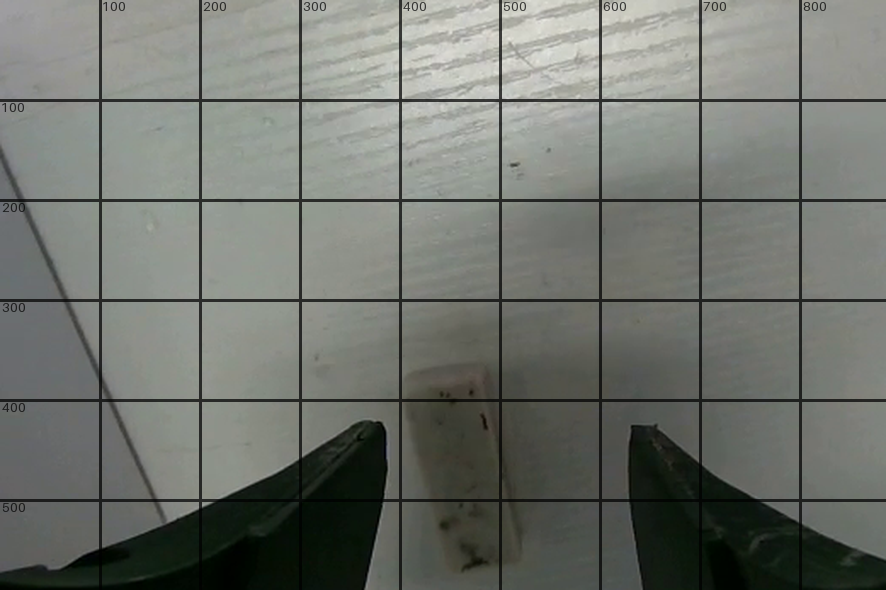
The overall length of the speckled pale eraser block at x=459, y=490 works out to 5.4 cm.
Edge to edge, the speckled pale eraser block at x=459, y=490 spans 2.1 cm.
